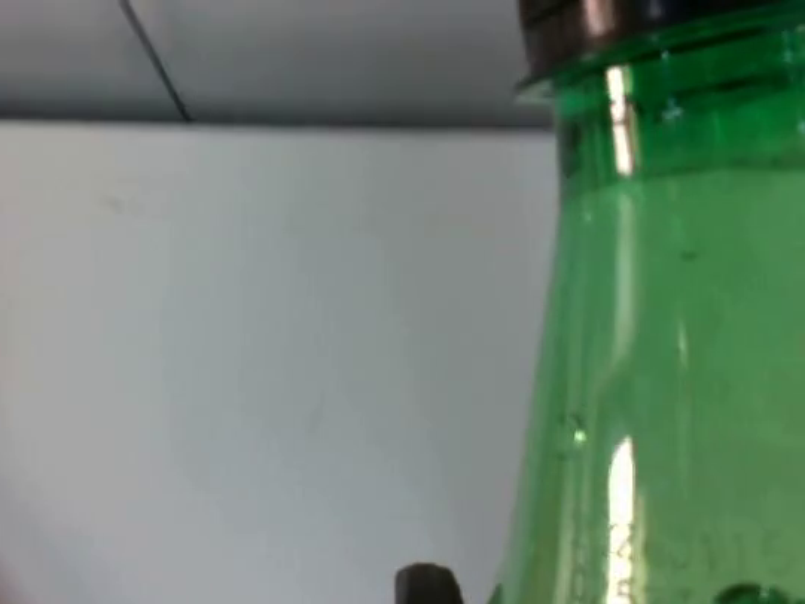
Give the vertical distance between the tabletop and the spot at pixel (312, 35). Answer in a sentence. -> It's 2 inches up.
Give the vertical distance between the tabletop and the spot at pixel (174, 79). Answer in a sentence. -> Its height is 1 inch.
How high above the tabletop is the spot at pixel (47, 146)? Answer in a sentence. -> It's 0 inches up.
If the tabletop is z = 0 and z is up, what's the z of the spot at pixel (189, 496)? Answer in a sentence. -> It's 0 inches up.
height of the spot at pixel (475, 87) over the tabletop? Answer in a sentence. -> Its height is 1 inch.
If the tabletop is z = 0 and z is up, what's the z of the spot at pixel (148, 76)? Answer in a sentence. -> Its height is 1 inch.
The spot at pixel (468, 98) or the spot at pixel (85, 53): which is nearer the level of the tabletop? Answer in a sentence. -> The spot at pixel (468, 98) is lower.
